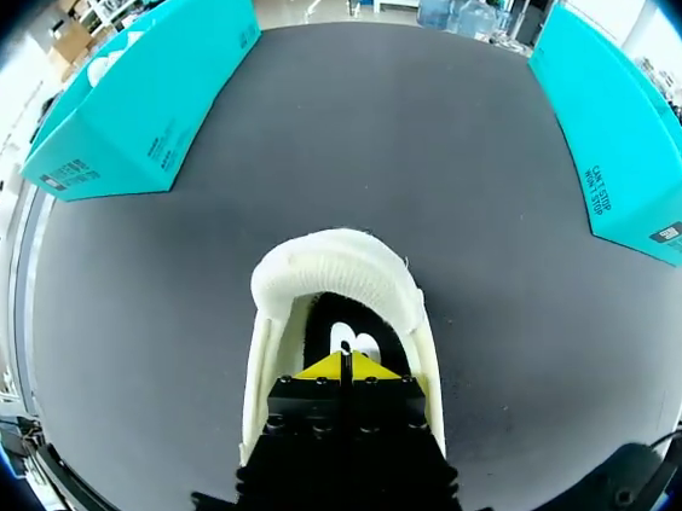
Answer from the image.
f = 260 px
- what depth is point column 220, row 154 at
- Approx. 21.4 cm
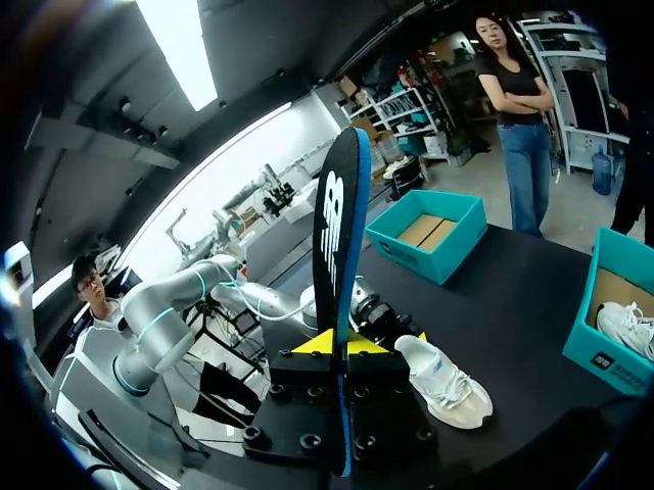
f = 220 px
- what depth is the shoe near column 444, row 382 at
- Approx. 32.4 cm
